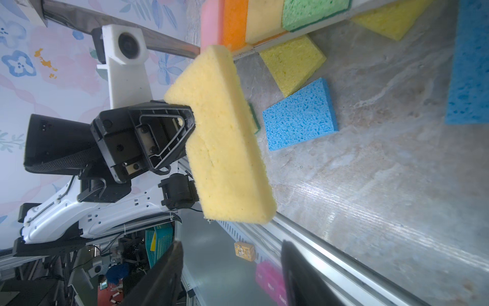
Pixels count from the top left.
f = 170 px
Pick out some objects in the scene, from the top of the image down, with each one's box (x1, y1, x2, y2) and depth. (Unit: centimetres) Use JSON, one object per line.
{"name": "yellow sponge", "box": [351, 0, 433, 41], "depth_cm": 18.7}
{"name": "pink sponge", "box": [201, 0, 224, 52], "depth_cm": 33.2}
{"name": "orange sponge", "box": [222, 0, 252, 54], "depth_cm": 29.0}
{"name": "yellow sponge", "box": [260, 35, 326, 97], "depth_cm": 28.9}
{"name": "yellow sponge", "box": [165, 45, 276, 224], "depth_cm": 13.2}
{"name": "blue sponge", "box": [263, 78, 338, 151], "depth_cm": 26.9}
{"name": "teal plastic basket", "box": [145, 223, 173, 268], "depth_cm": 93.1}
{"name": "small tan box", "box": [234, 242, 255, 261], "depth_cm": 40.3}
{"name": "bright pink object", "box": [255, 261, 287, 306], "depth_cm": 34.2}

